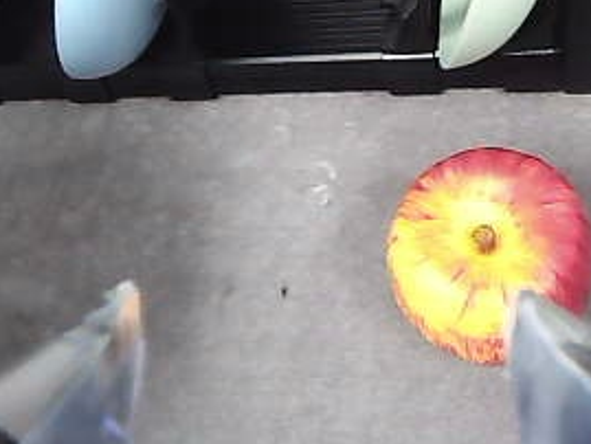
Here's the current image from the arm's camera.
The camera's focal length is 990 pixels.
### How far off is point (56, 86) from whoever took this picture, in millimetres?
490mm.

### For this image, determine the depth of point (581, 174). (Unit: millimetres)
391mm.

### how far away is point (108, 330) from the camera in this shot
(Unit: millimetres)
116mm.

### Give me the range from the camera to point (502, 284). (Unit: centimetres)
31.6cm.

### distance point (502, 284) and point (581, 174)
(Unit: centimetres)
9.8cm.

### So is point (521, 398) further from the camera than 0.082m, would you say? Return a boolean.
True

